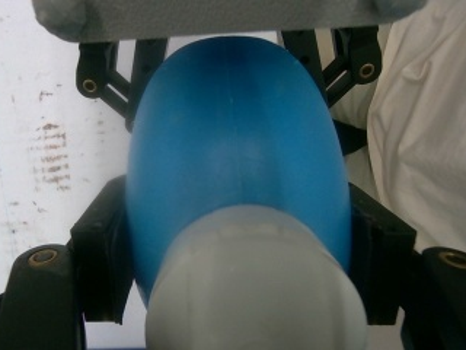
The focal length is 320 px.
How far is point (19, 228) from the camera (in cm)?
35.4
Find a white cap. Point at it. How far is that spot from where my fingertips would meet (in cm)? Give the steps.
Where the fingertips would meet: at (223, 196), depth ~ 11.4 cm
White cap: at (255, 290), depth ~ 5.4 cm
Forward = object depth - fingertip depth = 5.4 - 11.4 = -6.0 cm
Right of the fingertips ~ 0.0 cm
Down from the fingertips ~ 1.2 cm
Distance = sqrt(forward**2 + right**2 + down**2) = sqrt((-6.0)**2 + 0.0**2 + 1.2**2) = 6.1 cm
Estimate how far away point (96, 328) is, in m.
0.37
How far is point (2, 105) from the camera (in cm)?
33.5
